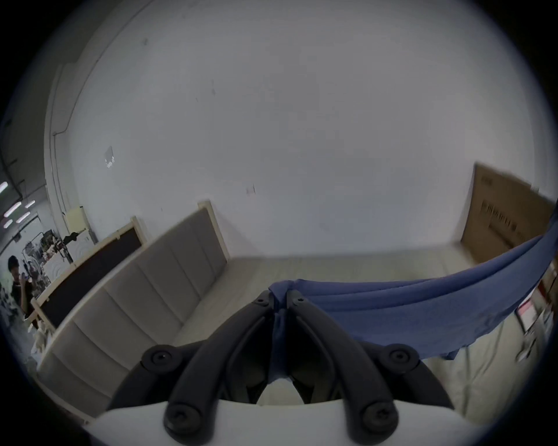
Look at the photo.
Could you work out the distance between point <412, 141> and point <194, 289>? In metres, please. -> About 1.157 m.
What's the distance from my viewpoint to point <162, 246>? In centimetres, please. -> Point <162, 246> sits about 52.0 cm away.
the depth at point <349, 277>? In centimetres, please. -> Point <349, 277> sits about 63.3 cm away.
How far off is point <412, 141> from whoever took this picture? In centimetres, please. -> Close to 49.6 cm.
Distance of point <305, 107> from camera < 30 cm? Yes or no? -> no
